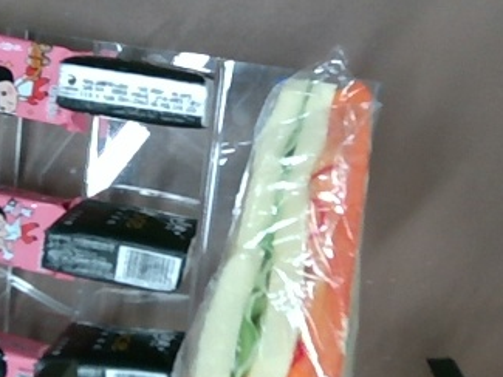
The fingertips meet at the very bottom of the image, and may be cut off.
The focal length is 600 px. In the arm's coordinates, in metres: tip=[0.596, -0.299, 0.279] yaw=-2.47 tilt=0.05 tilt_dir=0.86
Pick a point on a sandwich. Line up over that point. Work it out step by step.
Sandwich: pixel (284, 254)
Spot straight below the gripper: (275, 291)
Offset right in the picture ≈ 0.002 m
Offset up in the picture ≈ 0.010 m
Picture right, in the arm's axes = (cos(yaw), sin(yaw)) = (cos(-2.47), sin(-2.47)) = (-0.783, -0.622)
Picture up, in the arm's axes = (-sin(yaw), cos(yaw)) = (0.622, -0.783)
Move = offset right · picture right + offset up · picture up = 0.002 · (-0.783, -0.622) + 0.010 · (0.622, -0.783) = (0.005, -0.009) m
Goal = tip + move = (0.596, -0.299) + (0.005, -0.009) = (0.601, -0.308) m
Length of the move = √(0.005² + (-0.009)²) = 0.010 m
Lined up before the move (within 0.02 m)? 0.010 < 0.02, so yes
